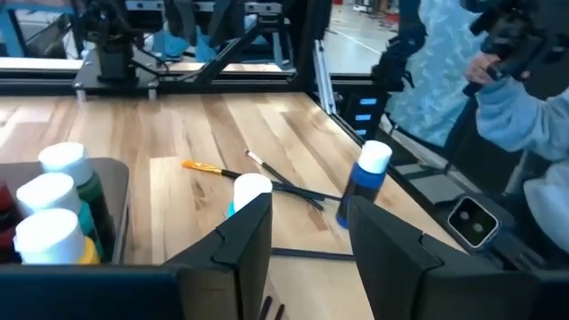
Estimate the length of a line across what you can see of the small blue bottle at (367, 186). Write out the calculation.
True size ≈ 3.0 cm
Edge pixels: (349, 180), (379, 190)
Size in pixels = √((379 - 349)² + (190 - 180)²) = 32 px
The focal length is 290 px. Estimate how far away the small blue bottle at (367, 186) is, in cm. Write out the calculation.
Depth = focal length · true size / size in pixels = 290 · 3.0 / 32 = 27.2 cm
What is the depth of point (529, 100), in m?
0.70
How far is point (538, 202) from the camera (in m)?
0.68
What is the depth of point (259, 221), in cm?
8.1
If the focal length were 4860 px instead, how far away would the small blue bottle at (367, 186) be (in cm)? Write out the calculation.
Depth = focal length · true size / size in pixels = 4860 · 3.0 / 32 = 455.6 cm
